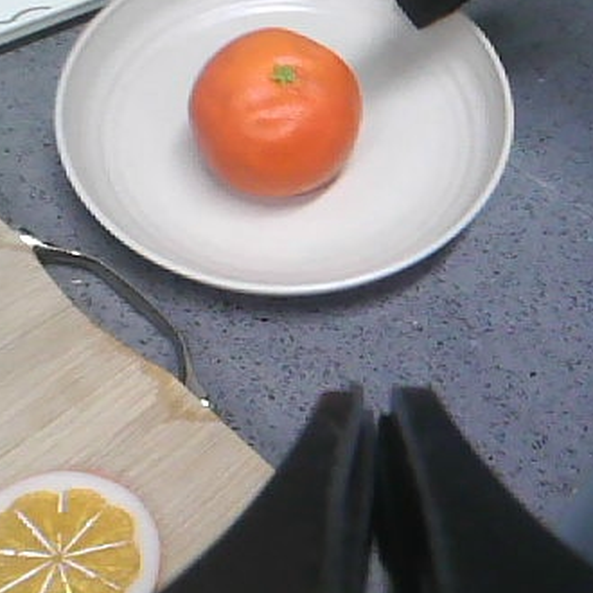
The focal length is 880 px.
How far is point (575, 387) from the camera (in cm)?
35.6
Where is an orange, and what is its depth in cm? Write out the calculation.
Position in the image: (275, 101)
Edges: (198, 76), (351, 152)
Apparent size = sqrt((351 - 198)^2 + (152 - 76)^2) = 171 px
Physical size: about 7.1 cm
Depth = focal length * physical size / apparent size = 880 * 7.1 / 171 = 36.5 cm
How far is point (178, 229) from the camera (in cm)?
37.1
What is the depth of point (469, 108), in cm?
45.1
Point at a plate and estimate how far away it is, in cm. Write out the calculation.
Position in the image: (419, 175)
Edges: (56, 119), (513, 119)
Apparent size = 513 - 56 = 457 px
Physical size: about 20.6 cm
Depth = focal length * physical size / apparent size = 880 * 20.6 / 457 = 39.7 cm
